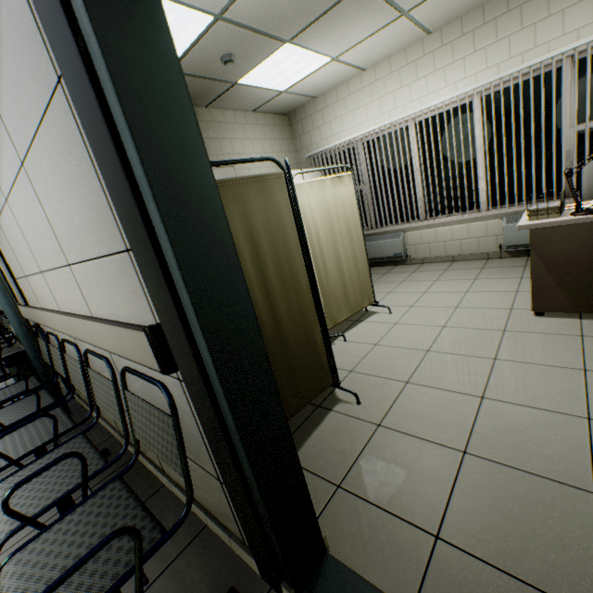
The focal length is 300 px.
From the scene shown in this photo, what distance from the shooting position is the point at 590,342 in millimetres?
2213

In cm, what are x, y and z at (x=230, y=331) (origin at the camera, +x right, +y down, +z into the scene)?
(-20, 11, 91)

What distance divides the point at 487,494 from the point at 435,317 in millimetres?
2065

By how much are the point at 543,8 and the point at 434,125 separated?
5.11 feet

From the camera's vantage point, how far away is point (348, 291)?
11.0 ft

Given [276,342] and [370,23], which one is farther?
[370,23]

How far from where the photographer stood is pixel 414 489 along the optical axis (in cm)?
148

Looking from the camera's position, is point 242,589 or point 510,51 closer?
point 242,589

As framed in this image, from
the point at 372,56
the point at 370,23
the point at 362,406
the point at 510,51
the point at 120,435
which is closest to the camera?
the point at 362,406

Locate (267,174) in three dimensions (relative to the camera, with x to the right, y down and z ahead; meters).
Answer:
(-0.17, -0.72, 1.76)

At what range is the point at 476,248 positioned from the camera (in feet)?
15.6

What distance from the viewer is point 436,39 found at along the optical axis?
13.6 ft

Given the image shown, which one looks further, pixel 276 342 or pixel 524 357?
pixel 524 357

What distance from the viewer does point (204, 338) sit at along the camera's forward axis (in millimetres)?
847

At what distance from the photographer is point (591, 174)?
318 cm

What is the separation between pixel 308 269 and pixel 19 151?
5.11 feet

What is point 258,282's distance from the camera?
1.78 meters

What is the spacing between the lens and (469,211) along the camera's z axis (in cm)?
478

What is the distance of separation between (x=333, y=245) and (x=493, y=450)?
7.22ft

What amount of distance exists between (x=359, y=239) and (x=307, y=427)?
2.17 metres

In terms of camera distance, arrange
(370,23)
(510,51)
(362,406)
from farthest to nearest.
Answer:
1. (510,51)
2. (370,23)
3. (362,406)

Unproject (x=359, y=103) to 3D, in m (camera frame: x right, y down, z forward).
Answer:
(1.09, -3.31, 5.08)

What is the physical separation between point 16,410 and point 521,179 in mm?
6365
